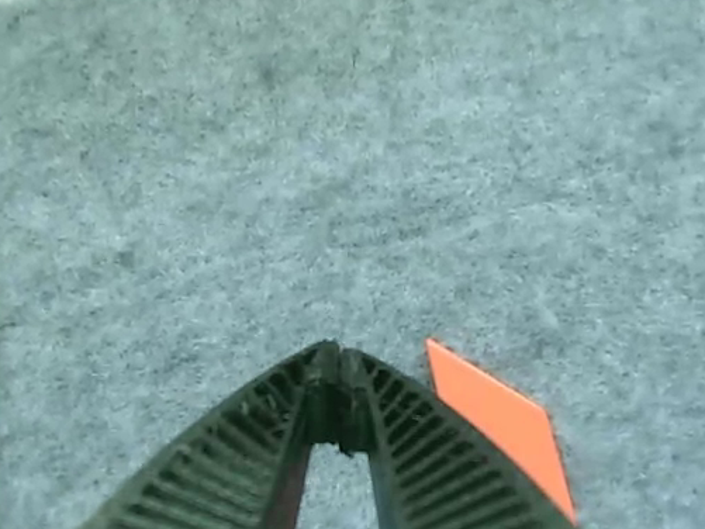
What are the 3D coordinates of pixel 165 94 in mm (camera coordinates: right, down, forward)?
(-58, -53, 200)

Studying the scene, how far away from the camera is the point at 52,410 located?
181mm

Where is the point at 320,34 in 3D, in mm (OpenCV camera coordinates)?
(-10, -73, 199)

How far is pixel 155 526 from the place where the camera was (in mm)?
85

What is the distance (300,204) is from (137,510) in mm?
111

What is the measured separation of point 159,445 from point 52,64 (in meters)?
0.125

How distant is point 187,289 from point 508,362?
0.092m

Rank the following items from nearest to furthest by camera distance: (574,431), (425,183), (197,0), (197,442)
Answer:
(197,442) → (574,431) → (425,183) → (197,0)

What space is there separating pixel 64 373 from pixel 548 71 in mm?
165

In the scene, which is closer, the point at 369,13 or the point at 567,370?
the point at 567,370

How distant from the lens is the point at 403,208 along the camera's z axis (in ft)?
0.599

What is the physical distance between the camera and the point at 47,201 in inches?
7.72

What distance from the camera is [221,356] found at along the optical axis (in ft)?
0.586

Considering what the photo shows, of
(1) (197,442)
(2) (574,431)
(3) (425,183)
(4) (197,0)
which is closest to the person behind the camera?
(1) (197,442)

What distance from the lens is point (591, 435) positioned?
0.162 meters

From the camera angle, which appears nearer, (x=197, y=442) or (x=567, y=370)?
(x=197, y=442)

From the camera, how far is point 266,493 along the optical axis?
9.1cm

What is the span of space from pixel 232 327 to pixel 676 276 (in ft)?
0.402

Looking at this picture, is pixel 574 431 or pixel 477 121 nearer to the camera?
pixel 574 431

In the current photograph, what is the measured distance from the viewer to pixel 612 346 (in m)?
0.167

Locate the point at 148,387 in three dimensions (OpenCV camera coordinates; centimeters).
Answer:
(-5.6, 3.4, 17.9)

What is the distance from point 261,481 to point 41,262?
13.0cm

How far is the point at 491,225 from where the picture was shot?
179mm
